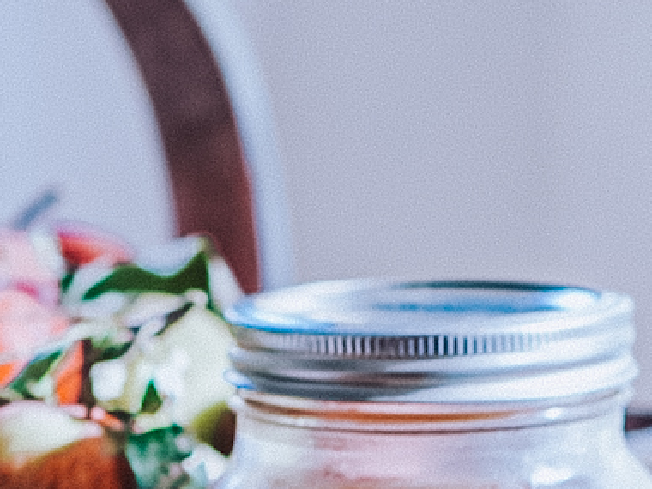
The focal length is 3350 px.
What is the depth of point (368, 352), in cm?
69.3
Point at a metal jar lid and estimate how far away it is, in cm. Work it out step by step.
Position in the image: (433, 344)
Opposite edges: (235, 338), (630, 344)
Apparent size = √((630 − 235)² + (344 − 338)²) = 395 px
Physical size ≈ 8.3 cm
Depth = focal length × physical size / apparent size = 3350 × 8.3 / 395 = 70.4 cm
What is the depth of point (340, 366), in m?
0.698
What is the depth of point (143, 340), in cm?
82.5
